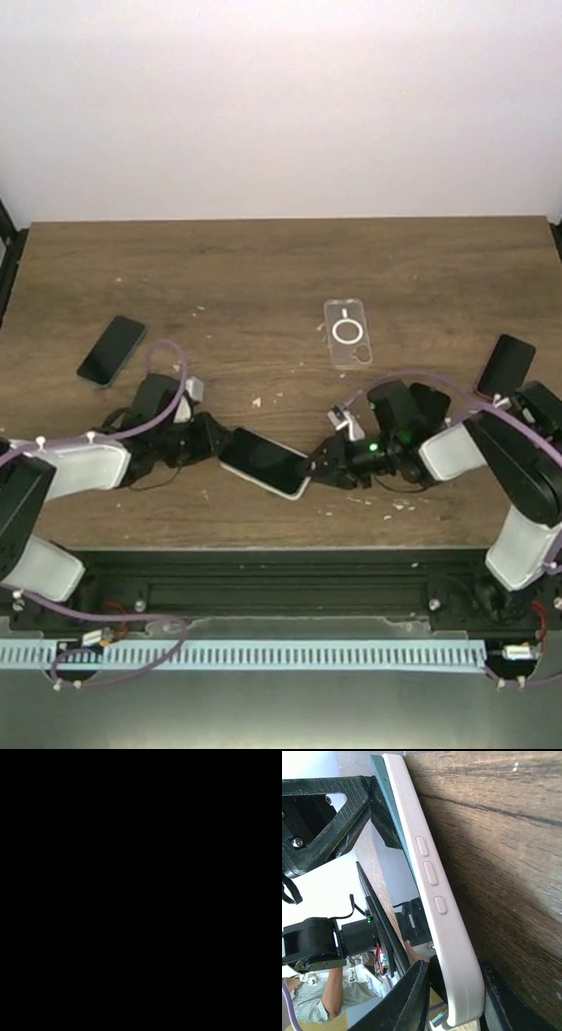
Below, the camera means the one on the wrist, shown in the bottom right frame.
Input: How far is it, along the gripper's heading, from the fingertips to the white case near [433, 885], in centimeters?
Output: 0.6
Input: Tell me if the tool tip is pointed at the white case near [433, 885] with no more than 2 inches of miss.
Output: yes
